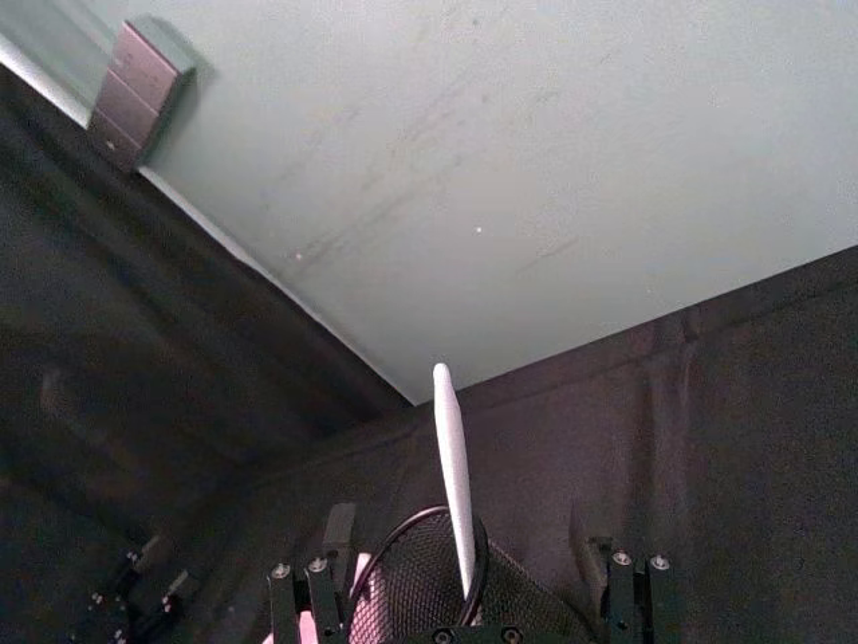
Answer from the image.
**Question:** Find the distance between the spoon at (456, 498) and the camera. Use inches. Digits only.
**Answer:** 8.3

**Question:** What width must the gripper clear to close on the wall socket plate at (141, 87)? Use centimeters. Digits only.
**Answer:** 10.2

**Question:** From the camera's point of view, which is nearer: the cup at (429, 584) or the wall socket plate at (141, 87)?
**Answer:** cup

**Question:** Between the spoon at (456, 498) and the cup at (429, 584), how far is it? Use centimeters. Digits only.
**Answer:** 9.9

